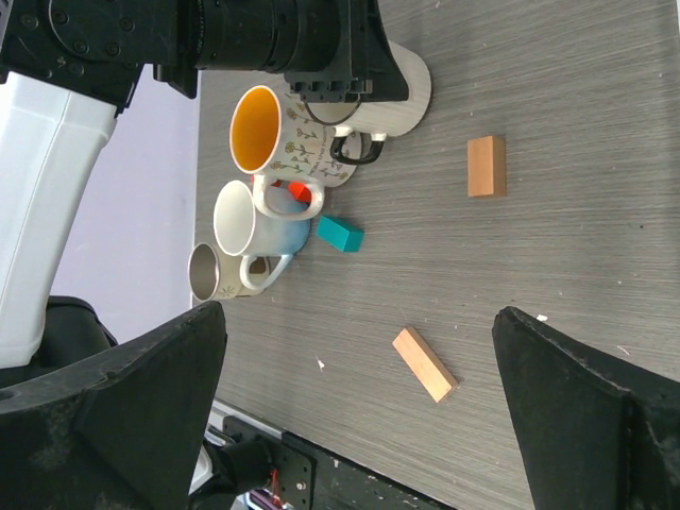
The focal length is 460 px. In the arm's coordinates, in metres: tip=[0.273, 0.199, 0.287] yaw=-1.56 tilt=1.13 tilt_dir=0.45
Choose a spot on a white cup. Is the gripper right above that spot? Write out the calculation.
White cup: at (387, 119)
Going straight down, the gripper lands at: (601, 307)
Offset right in the image ≈ -0.165 m
Offset up in the image ≈ 0.179 m
Image right, in the arm's axes = (cos(yaw), sin(yaw)) = (cos(-1.56), sin(-1.56)) = (0.011, -1.000)
Image up, in the arm's axes = (-sin(yaw), cos(yaw)) = (1.000, 0.011)
Move = offset right · image right + offset up · image up = -0.165 · (0.011, -1.000) + 0.179 · (1.000, 0.011) = (0.177, 0.167) m
Goal = tip + move = (0.273, 0.199) + (0.177, 0.167) = (0.450, 0.366) m
Length of the move = √(0.177² + 0.167²) = 0.243 m
Lined up (within 0.02 m)? 0.243 ≥ 0.02, so no
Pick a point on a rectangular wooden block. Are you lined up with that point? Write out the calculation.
Rectangular wooden block: at (440, 383)
Going straight down, the gripper lands at: (601, 307)
Offset right in the image ≈ -0.140 m
Offset up in the image ≈ -0.070 m
Image right, in the arm's axes = (cos(yaw), sin(yaw)) = (cos(-1.56), sin(-1.56)) = (0.011, -1.000)
Image up, in the arm's axes = (-sin(yaw), cos(yaw)) = (1.000, 0.011)
Move = offset right · image right + offset up · image up = -0.140 · (0.011, -1.000) + (-0.070) · (1.000, 0.011) = (-0.072, 0.139) m
Goal = tip + move = (0.273, 0.199) + (-0.072, 0.139) = (0.201, 0.338) m
Length of the move = √((-0.072)² + 0.139²) = 0.157 m
Lined up (within 0.02 m)? 0.157 ≥ 0.02, so no
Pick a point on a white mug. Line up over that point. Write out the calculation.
White mug: at (255, 234)
Going straight down, the gripper lands at: (601, 307)
Offset right in the image ≈ -0.330 m
Offset up in the image ≈ 0.082 m
Image right, in the arm's axes = (cos(yaw), sin(yaw)) = (cos(-1.56), sin(-1.56)) = (0.011, -1.000)
Image up, in the arm's axes = (-sin(yaw), cos(yaw)) = (1.000, 0.011)
Move = offset right · image right + offset up · image up = -0.330 · (0.011, -1.000) + 0.082 · (1.000, 0.011) = (0.078, 0.331) m
Goal = tip + move = (0.273, 0.199) + (0.078, 0.331) = (0.351, 0.530) m
Length of the move = √(0.078² + 0.331²) = 0.340 m
Already lined up (within 0.02 m)? 0.340 ≥ 0.02, so no
